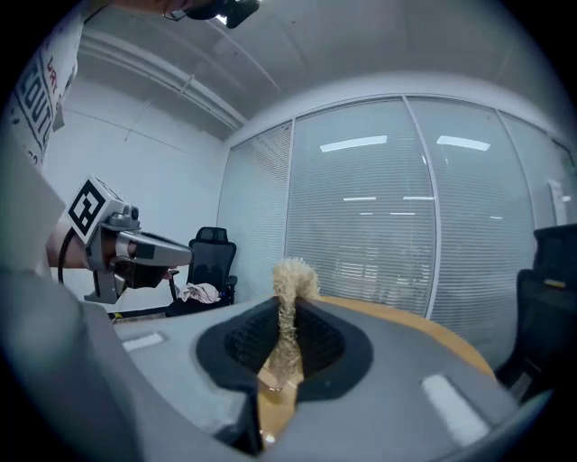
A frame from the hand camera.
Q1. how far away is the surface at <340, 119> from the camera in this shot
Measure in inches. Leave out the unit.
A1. 40.5

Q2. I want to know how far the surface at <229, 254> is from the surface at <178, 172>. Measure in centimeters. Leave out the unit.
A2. 135.9

